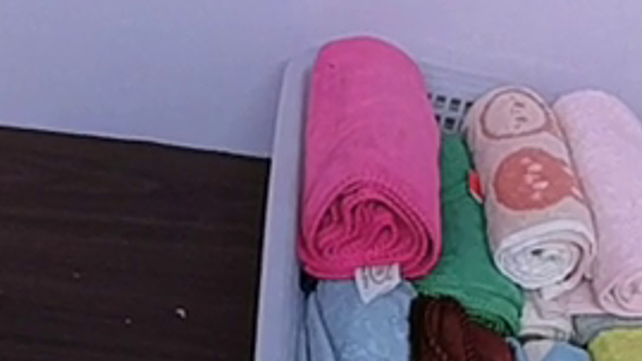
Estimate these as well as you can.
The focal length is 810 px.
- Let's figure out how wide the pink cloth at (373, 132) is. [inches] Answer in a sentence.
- The real-world width of the pink cloth at (373, 132) is close to 2.7 inches.
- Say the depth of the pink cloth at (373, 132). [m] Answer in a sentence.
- The pink cloth at (373, 132) is at a depth of 0.408 meters.
